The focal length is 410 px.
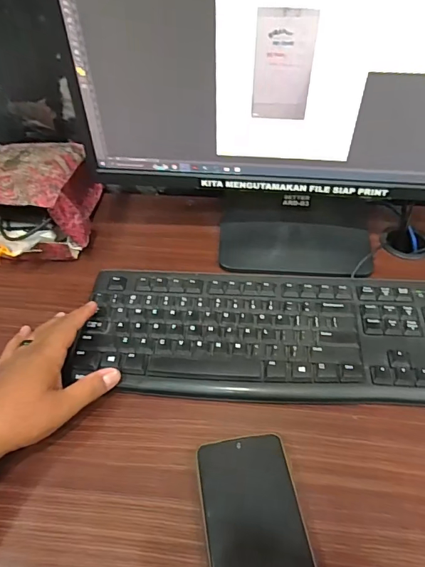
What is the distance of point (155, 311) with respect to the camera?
44.5cm

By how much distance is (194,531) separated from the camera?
1.038 ft

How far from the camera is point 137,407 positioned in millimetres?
387

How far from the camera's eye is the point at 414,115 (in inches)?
26.86

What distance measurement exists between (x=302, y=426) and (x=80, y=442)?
202 millimetres

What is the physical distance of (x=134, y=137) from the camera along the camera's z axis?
18.66 inches

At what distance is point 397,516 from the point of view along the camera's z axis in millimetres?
315

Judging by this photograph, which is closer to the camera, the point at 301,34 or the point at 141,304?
the point at 301,34

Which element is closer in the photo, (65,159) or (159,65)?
(159,65)

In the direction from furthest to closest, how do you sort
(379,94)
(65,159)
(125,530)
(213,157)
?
1. (379,94)
2. (65,159)
3. (213,157)
4. (125,530)

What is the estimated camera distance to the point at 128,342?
419 millimetres

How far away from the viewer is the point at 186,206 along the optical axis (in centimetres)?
61.1

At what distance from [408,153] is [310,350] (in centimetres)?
48.5

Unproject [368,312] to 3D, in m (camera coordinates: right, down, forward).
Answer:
(0.164, 0.032, 0.432)

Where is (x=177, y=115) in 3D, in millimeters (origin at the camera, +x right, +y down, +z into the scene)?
(-37, -176, 455)

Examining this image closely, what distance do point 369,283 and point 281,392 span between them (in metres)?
0.166

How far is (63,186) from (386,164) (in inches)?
21.41

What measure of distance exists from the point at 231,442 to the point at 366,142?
59.3 cm

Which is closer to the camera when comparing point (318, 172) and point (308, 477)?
point (308, 477)

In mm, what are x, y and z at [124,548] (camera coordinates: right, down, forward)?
(-68, 205, 308)

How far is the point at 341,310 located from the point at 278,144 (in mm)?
190

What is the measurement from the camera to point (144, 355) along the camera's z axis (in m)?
0.408

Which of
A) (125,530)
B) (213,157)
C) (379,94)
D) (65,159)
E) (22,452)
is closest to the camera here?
(125,530)
